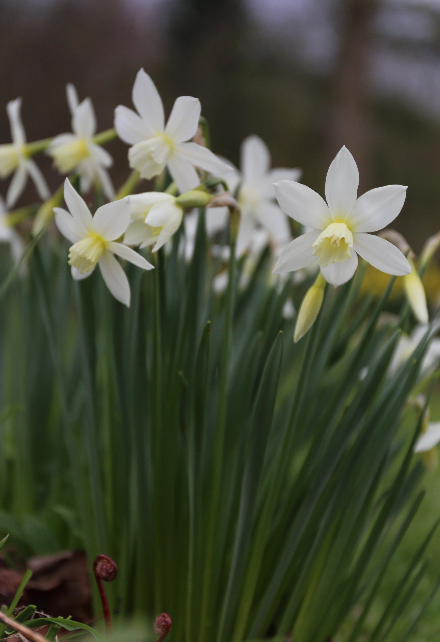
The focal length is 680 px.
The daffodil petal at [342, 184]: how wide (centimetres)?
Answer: 1.3 centimetres.
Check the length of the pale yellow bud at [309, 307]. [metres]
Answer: 0.031 metres.
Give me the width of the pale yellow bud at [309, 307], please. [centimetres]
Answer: 0.8 centimetres.
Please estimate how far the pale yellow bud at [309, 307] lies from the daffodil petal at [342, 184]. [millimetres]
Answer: 54 millimetres.
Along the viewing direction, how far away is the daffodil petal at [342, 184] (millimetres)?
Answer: 274 millimetres.
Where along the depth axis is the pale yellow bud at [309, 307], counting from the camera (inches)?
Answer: 11.5 inches.
